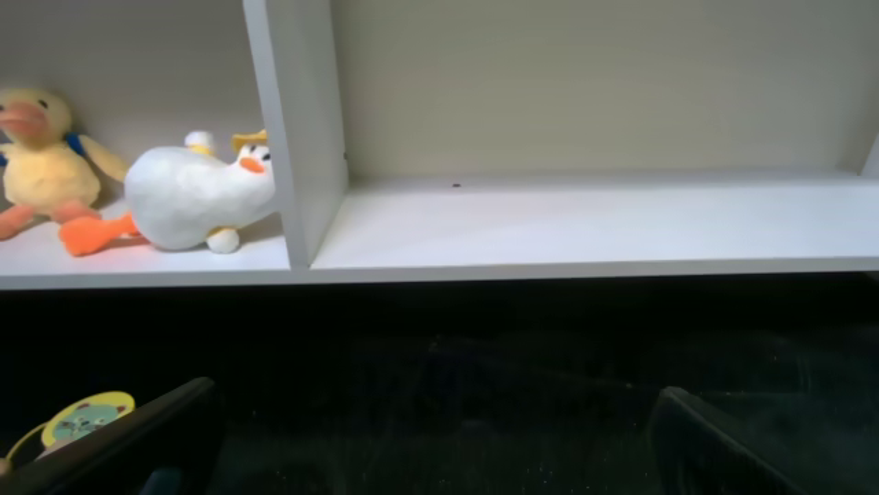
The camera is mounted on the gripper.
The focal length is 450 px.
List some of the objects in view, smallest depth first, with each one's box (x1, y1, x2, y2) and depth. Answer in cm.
1. yellow round cartoon tag: [41, 392, 135, 448], 30.6 cm
2. white duck plush toy: [59, 131, 275, 256], 31.7 cm
3. yellow duck plush toy: [0, 89, 128, 241], 37.9 cm

